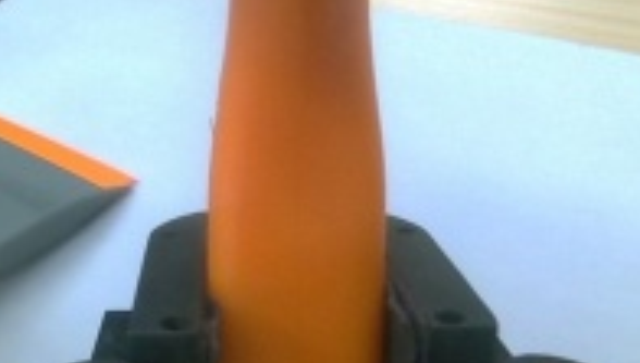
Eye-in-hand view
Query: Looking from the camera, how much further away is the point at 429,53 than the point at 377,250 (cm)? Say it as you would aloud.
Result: twenty-eight centimetres
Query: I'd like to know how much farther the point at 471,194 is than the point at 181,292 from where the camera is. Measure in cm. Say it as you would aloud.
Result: twenty-two centimetres
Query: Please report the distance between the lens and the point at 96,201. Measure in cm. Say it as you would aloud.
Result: thirty-two centimetres
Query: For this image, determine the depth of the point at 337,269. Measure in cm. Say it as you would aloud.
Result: eight centimetres
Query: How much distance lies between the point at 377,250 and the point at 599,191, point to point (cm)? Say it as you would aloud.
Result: twenty-three centimetres
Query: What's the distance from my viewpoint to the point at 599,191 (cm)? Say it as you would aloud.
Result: twenty-nine centimetres
